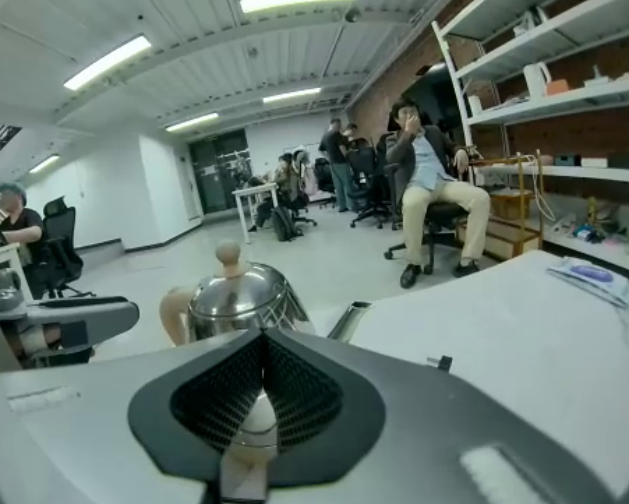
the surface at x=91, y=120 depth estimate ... 202.8 centimetres
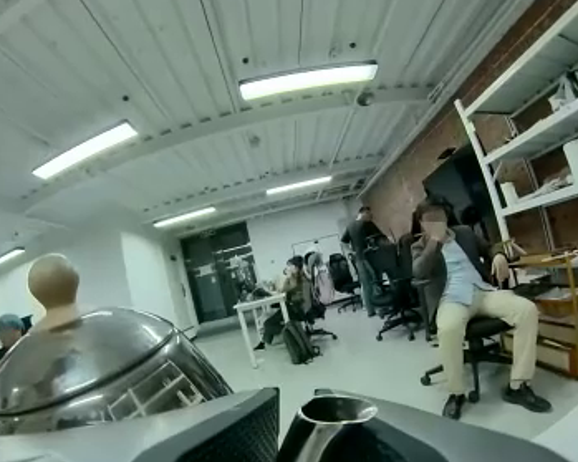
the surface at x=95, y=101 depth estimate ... 188.3 centimetres
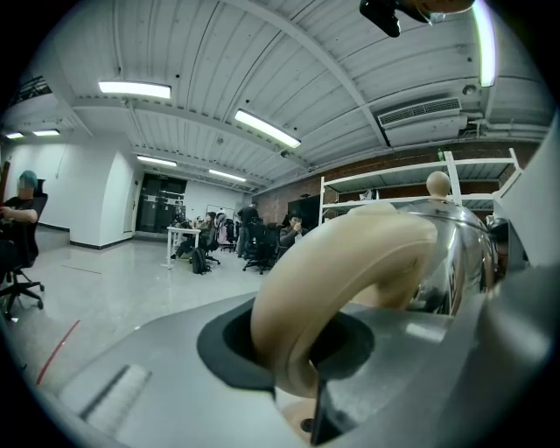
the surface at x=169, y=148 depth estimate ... 269.1 centimetres
